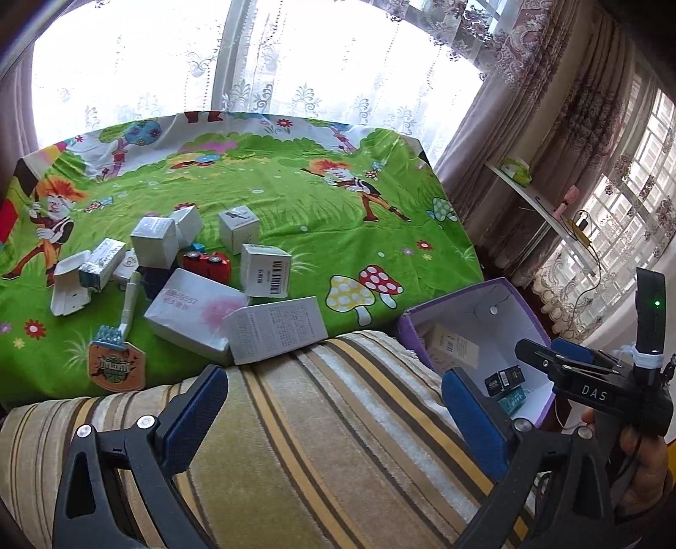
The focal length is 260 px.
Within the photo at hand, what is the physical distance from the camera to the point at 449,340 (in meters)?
0.388

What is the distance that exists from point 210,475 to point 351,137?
31.13 inches

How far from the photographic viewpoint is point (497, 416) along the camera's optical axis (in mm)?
66

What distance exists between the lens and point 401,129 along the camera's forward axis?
0.840 m

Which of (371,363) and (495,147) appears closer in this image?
(371,363)

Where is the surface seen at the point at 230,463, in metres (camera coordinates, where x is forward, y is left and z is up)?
(0.114, 0.057, -0.095)

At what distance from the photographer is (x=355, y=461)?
0.123 m

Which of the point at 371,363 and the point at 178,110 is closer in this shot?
the point at 371,363

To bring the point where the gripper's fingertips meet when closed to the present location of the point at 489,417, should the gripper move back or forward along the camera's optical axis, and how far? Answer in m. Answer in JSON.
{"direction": "back", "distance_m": 0.064}

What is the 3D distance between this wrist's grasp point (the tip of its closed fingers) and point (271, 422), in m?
0.060

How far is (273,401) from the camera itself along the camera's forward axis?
0.159 metres

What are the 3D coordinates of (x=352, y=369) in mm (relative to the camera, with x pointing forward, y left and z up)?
(196, -15, -60)

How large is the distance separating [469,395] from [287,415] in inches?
4.37

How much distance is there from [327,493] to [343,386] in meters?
0.082

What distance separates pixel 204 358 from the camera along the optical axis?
22.0cm

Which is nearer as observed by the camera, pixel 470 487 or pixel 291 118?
pixel 470 487

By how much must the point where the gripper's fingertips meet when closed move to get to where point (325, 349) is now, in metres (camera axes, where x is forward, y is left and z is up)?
(0.094, 0.007, -0.016)

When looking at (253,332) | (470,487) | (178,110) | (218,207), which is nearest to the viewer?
(470,487)

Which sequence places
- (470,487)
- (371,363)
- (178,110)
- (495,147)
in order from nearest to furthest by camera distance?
1. (470,487)
2. (371,363)
3. (178,110)
4. (495,147)

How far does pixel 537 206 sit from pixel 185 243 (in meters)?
1.127

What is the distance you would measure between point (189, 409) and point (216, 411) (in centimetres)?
2.1

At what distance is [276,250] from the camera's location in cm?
25.7

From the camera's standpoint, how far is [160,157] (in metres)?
0.432

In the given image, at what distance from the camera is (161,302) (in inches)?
8.03

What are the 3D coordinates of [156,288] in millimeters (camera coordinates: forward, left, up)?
(225, 182, 4)

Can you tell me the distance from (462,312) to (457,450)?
411 mm

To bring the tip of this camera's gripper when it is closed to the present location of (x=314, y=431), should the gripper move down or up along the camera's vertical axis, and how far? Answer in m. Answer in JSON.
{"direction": "down", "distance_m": 0.048}
